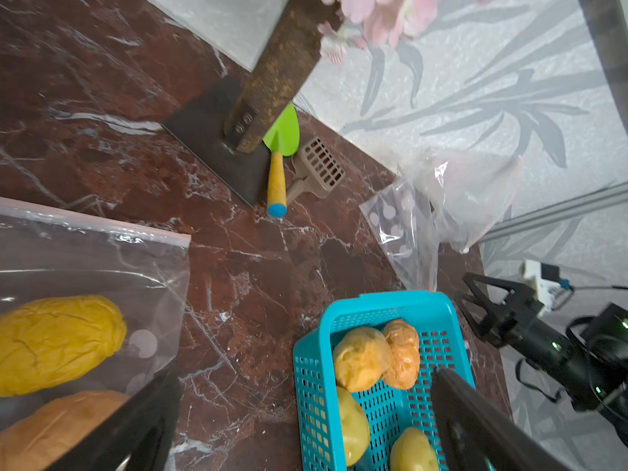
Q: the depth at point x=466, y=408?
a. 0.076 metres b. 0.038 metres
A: a
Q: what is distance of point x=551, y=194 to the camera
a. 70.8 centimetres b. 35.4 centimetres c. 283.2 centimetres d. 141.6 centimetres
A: a
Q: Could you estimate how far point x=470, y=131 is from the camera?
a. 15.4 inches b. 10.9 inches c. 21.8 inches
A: c
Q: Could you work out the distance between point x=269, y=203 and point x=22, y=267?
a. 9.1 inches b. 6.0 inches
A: a
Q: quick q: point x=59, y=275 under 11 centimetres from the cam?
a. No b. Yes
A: a
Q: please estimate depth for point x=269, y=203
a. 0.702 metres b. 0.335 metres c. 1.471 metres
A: b
